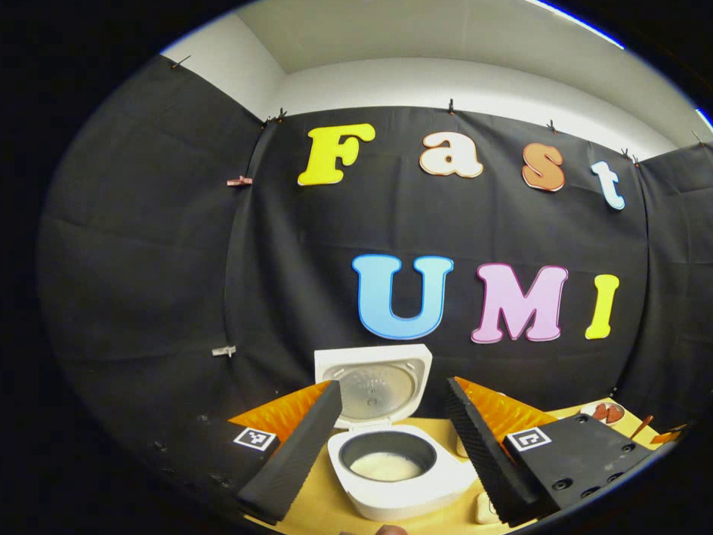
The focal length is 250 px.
**Please report the distance between the lens and the point at [345, 144].**
83.2 cm

**Please report the distance between the lens and the point at [213, 313].**
77.2 cm

**Please report the distance between the lens and the point at [465, 204].**
72.3 cm

**Please report the distance between the lens and the point at [492, 325].**
67.7 cm

**Please report the distance between the lens and the point at [517, 248].**
67.2 cm

**Please report the distance between the lens and the point at [339, 221].**
81.5 cm

